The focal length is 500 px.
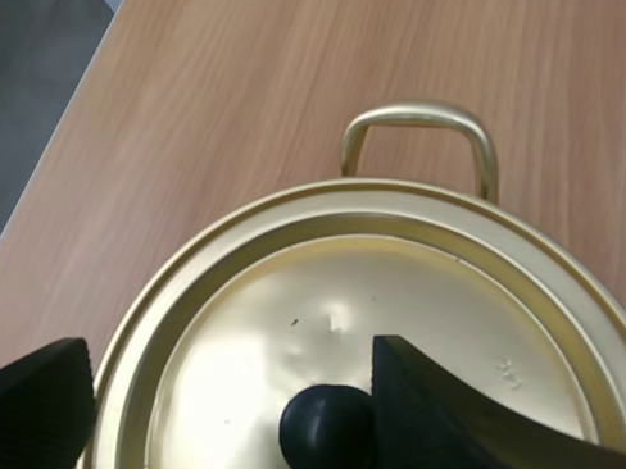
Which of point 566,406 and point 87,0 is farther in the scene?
point 87,0

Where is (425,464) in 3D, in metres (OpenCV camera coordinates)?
(0.018, 0.038, 0.083)

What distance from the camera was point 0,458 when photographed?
0.077 metres

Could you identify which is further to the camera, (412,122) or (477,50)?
(477,50)

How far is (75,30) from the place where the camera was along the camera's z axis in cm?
148.7

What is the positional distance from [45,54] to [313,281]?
1647mm

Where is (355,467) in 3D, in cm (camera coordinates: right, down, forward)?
(1.0, 5.7, 12.2)

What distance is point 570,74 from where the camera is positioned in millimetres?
255

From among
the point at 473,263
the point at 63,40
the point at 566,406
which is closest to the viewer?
the point at 566,406

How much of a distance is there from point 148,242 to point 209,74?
0.375 ft

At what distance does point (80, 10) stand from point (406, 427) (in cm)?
177.4

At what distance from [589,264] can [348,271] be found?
0.120 meters

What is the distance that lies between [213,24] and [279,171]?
0.127 m

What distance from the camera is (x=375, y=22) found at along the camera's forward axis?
0.296 meters

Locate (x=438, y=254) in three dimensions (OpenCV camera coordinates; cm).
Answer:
(4.0, 0.6, 16.3)

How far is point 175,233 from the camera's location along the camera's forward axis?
26.9 centimetres

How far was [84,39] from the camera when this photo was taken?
57.57 inches

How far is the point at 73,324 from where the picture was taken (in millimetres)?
260

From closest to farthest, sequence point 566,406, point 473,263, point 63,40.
point 566,406 → point 473,263 → point 63,40

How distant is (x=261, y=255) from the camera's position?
0.172 m

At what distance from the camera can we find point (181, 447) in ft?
0.500

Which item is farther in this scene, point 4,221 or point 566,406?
point 4,221

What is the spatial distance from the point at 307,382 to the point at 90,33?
161.6 centimetres
